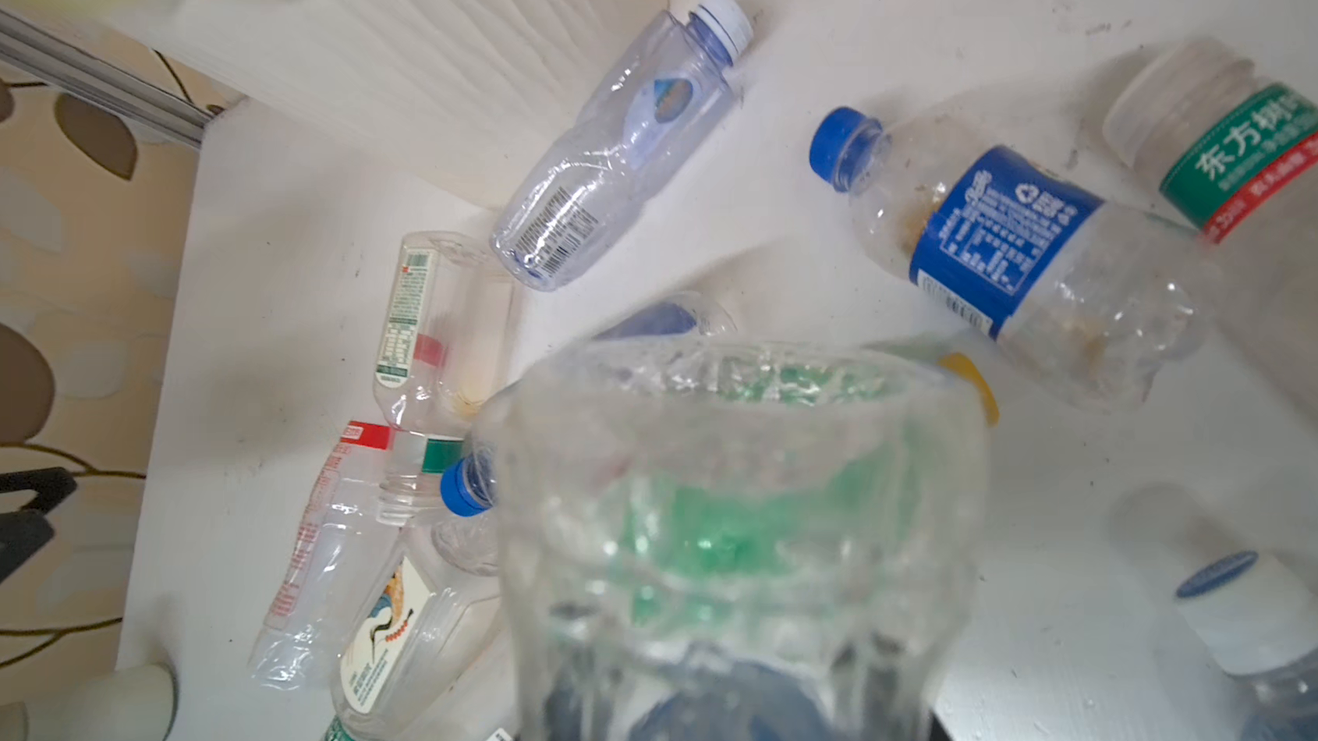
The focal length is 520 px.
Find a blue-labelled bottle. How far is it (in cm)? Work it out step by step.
Pixel: (1071, 275)
Edge pixels: (810, 159), (1193, 349)
Size in the image = sqrt((1193 - 810)^2 + (349 - 159)^2) = 428 px
Physical size ≈ 15.2 cm
Depth = focal length * physical size / size in the image = 520 * 15.2 / 428 = 18.5 cm
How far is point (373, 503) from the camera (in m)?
0.32
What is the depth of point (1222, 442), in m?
0.19
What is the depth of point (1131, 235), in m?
0.17
